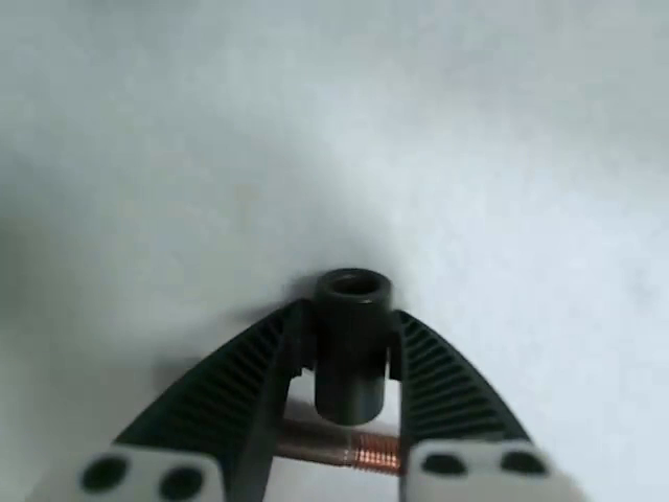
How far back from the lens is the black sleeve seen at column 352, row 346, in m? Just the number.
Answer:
0.118
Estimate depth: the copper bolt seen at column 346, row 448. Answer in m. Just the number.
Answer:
0.138
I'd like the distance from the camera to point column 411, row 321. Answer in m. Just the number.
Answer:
0.119
